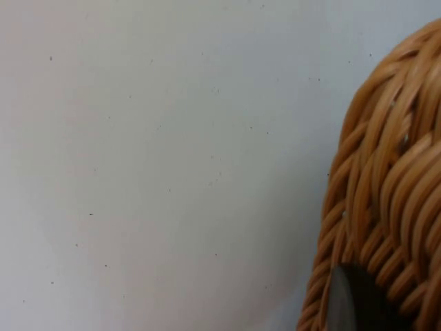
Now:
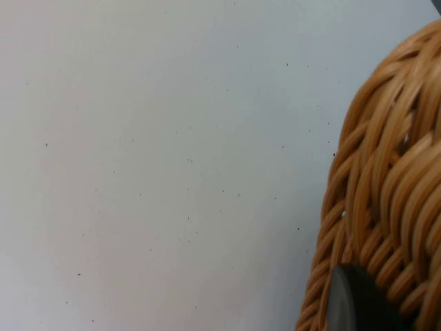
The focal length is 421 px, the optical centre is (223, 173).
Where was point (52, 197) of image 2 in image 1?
[64, 122]
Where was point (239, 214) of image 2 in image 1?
[270, 153]
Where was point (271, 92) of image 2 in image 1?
[314, 13]
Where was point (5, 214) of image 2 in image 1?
[11, 140]
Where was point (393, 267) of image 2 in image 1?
on the gripper
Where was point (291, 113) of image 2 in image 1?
[334, 40]
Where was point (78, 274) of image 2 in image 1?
[95, 212]
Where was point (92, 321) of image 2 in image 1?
[110, 262]
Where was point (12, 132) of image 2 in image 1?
[16, 41]
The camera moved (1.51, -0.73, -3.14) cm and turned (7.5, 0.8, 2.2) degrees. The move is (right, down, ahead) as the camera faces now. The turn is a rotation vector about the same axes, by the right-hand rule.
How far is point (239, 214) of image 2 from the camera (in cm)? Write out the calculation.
Match in image 1: (270, 153)
Lens distortion: small
Without the rotation = (270, 153) rotated by (-7.5, -0.8, -2.2) degrees = (264, 206)
Parallax in x = 264 - 239 = 25 px
Pixels from centre = 264 - 223 = 41 px
Depth = (focal length * move right - pixels from centre * move ahead) / parallax = (421 * 1.51 - 41 * (-3.14)) / 25 = (635.71 - (-128.74)) / 25 = 764.45 / 25 = 30.6 cm
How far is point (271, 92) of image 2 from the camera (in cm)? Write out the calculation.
Match in image 1: (314, 13)
Lens distortion: small
Without the rotation = (314, 13) rotated by (-7.5, -0.8, -2.2) degrees = (299, 71)
Parallax in x = 299 - 271 = 28 px
Pixels from centre = 299 - 223 = 76 px
Depth = (focal length * move right - pixels from centre * move ahead) / parallax = (421 * 1.51 - 76 * (-3.14)) / 28 = (635.71 - (-238.64)) / 28 = 874.35 / 28 = 31.2 cm
